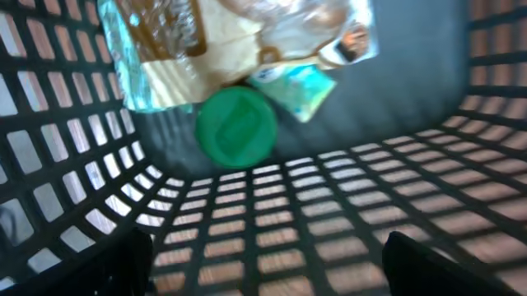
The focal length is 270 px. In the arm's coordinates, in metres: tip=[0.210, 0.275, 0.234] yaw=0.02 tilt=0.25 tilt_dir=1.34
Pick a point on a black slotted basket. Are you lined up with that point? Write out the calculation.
Black slotted basket: pixel (273, 229)
Where the gripper would land: (253, 157)
Gap right in the picture ≈ 0.012 m
Gap up in the picture ≈ -0.041 m
Picture right, in the arm's axes = (cos(yaw), sin(yaw)) = (cos(0.02), sin(0.02)) = (1.000, 0.020)
Picture up, in the arm's axes = (-sin(yaw), cos(yaw)) = (-0.020, 1.000)
Move = gap right × picture right + gap up × picture up = 0.012 × (1.000, 0.020) + (-0.041) × (-0.020, 1.000) = (0.013, -0.041) m
Goal = tip + move = (0.210, 0.275) + (0.013, -0.041) = (0.223, 0.234) m
Length of the move = √(0.013² + (-0.041)²) = 0.043 m
Lined up (within 0.02 m)? 0.043 ≥ 0.02, so no
